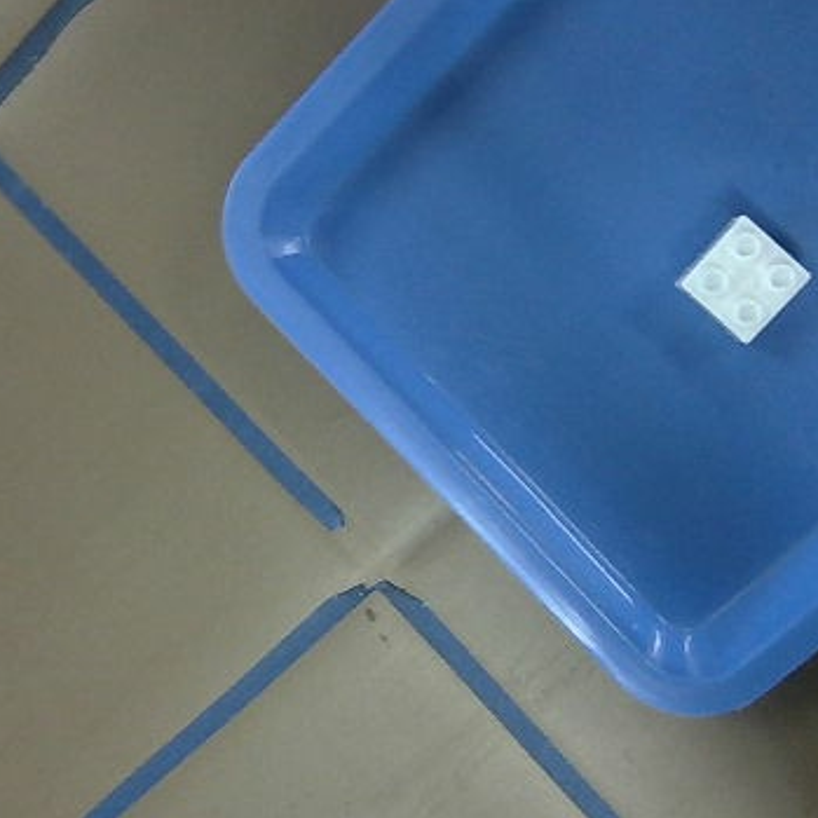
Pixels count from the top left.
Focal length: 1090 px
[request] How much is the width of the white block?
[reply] 3.3 centimeters
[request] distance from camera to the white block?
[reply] 37.6 centimeters
